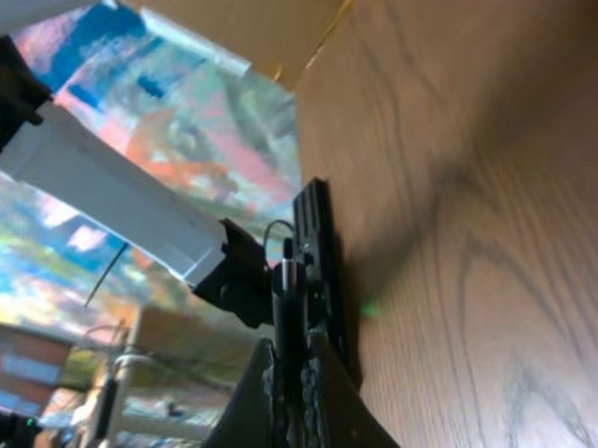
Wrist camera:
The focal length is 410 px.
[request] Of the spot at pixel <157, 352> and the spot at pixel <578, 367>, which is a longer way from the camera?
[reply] spot at pixel <157, 352>
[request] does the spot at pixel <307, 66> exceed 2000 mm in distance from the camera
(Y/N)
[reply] N
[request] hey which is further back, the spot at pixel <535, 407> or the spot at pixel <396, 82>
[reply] spot at pixel <396, 82>
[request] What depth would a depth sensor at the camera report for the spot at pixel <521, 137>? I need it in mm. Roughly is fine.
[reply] 336
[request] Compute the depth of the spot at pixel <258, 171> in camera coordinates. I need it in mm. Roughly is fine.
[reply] 1063
